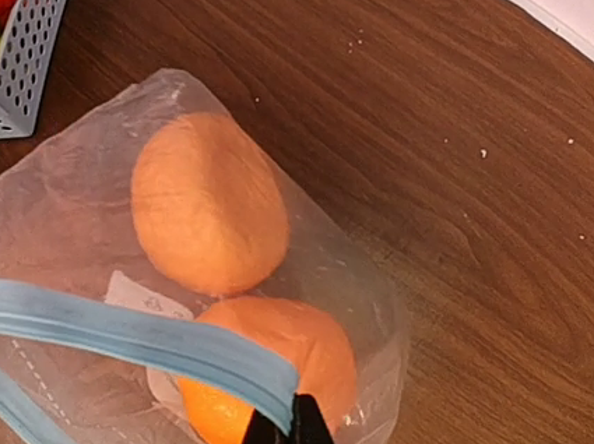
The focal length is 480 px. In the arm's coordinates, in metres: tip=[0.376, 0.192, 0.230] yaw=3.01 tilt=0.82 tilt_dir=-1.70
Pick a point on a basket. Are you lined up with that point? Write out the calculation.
Basket: at (0, 111)
Spot straight below the gripper: (293, 377)
Gap right in the image ≈ -0.214 m
Gap up in the image ≈ 0.173 m
Image right, in the arm's axes = (cos(yaw), sin(yaw)) = (cos(3.01), sin(3.01)) = (-0.991, 0.131)
Image up, in the arm's axes = (-sin(yaw), cos(yaw)) = (-0.131, -0.991)
Move = gap right × image right + gap up × image up = -0.214 × (-0.991, 0.131) + 0.173 × (-0.131, -0.991) = (0.189, -0.199) m
New position = tip + move = (0.376, 0.192) + (0.189, -0.199) = (0.565, -0.007) m
Distance to move = √(0.189² + (-0.199)²) = 0.274 m
Lined up (within 0.02 m)? 0.274 ≥ 0.02, so no
